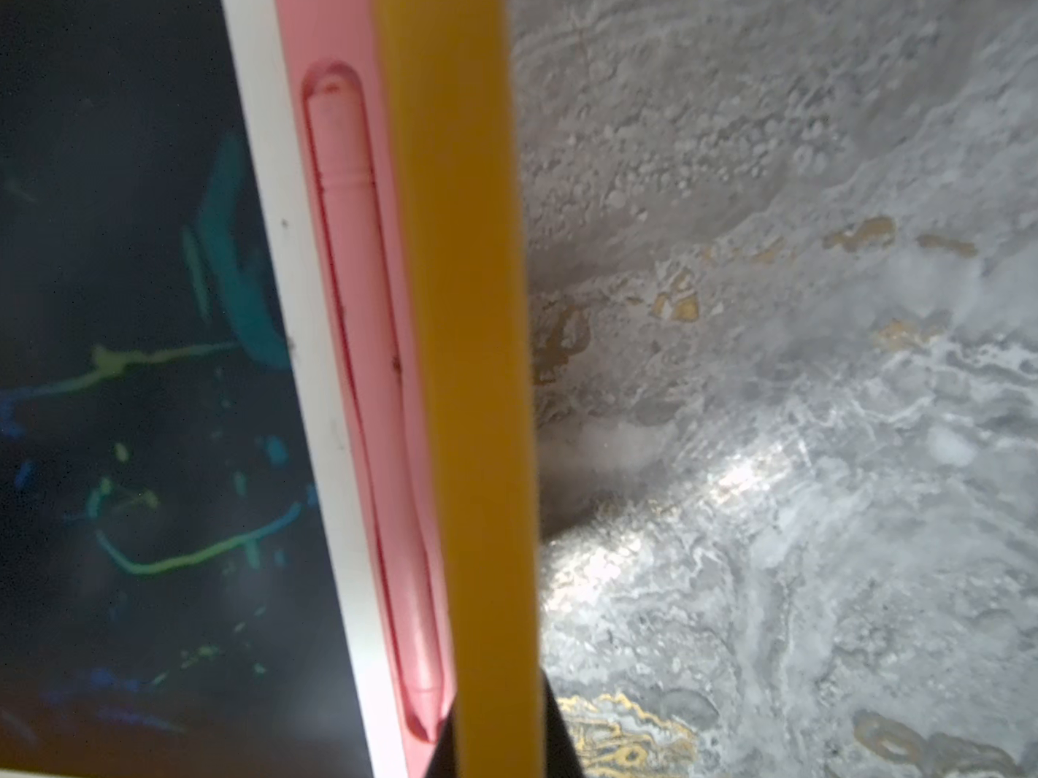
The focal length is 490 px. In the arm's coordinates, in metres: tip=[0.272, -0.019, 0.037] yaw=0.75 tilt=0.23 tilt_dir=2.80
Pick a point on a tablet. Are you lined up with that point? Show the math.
Tablet: pixel (107, 606)
Where the gripper would land: (526, 606)
Gap right in the picture ~ -0.091 m
Gap up in the picture ~ 0.008 m
Picture right, in the arm's axes = (cos(yaw), sin(yaw)) = (cos(0.75), sin(0.75)) = (0.732, 0.682)
Picture up, in the arm's axes = (-sin(yaw), cos(yaw)) = (-0.682, 0.732)
Move = gap right * picture right + gap up * picture up = -0.091 * (0.732, 0.682) + 0.008 * (-0.682, 0.732) = (-0.072, -0.056) m
New position = tip + move = (0.272, -0.019) + (-0.072, -0.056) = (0.200, -0.075) m
Length of the move = sqrt((-0.072)**2 + (-0.056)**2) = 0.091 m
Lined up (within 0.02 m)? 0.091 >= 0.02, so no
